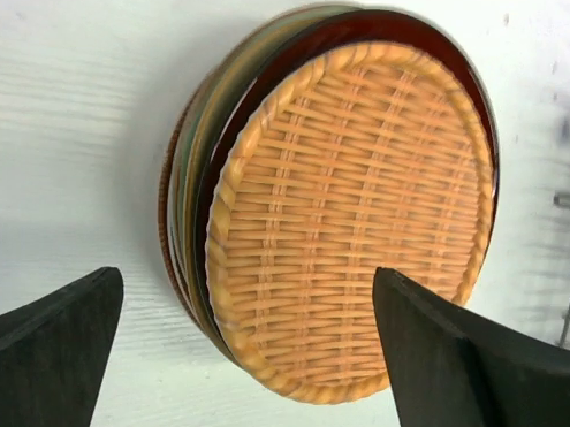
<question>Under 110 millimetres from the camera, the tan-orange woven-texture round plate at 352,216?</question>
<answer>no</answer>
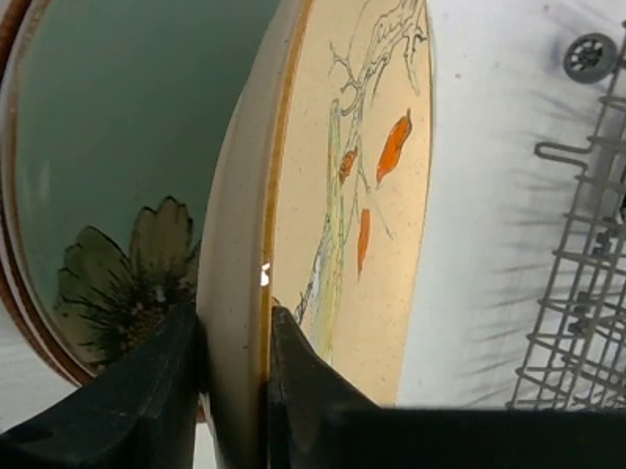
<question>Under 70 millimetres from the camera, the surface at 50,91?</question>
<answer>no</answer>
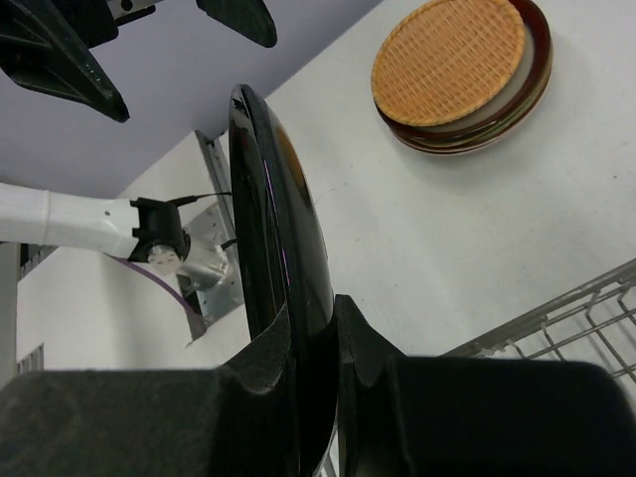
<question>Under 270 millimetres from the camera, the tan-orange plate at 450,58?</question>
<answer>no</answer>
